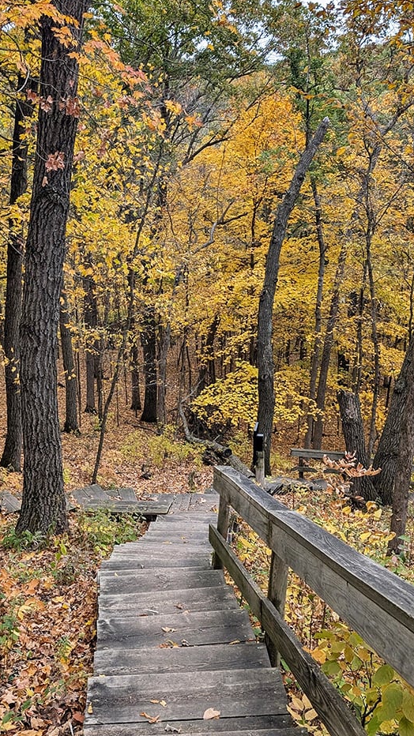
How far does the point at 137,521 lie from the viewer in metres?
8.07

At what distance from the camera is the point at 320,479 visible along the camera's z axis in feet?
48.3

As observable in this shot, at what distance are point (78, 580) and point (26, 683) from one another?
1742 millimetres

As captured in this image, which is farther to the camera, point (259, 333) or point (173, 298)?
point (173, 298)

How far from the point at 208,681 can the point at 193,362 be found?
2624cm

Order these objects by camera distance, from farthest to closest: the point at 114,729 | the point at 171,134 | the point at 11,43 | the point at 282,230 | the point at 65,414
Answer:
the point at 65,414 > the point at 171,134 > the point at 282,230 > the point at 11,43 > the point at 114,729

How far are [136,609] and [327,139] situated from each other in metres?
13.9

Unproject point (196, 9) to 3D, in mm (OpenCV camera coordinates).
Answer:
(-255, -8427, 11997)

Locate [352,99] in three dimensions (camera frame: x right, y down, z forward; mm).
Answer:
(3440, -6316, 11981)

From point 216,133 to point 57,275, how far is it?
461 inches

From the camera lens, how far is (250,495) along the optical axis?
390 cm

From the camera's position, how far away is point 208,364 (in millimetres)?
23195

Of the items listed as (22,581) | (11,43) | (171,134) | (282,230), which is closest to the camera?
(22,581)

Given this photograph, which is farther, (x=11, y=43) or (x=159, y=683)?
(x=11, y=43)

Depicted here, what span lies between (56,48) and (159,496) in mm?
7394

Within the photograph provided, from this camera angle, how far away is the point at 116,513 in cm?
799

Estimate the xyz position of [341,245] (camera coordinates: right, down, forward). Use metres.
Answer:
(4.26, -3.87, 15.83)

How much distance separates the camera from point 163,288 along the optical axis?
1560cm

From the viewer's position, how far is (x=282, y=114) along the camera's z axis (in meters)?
14.5

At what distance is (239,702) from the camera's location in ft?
9.22

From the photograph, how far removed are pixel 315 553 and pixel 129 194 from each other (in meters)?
10.4

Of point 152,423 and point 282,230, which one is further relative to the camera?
point 152,423

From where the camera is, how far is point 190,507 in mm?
9111
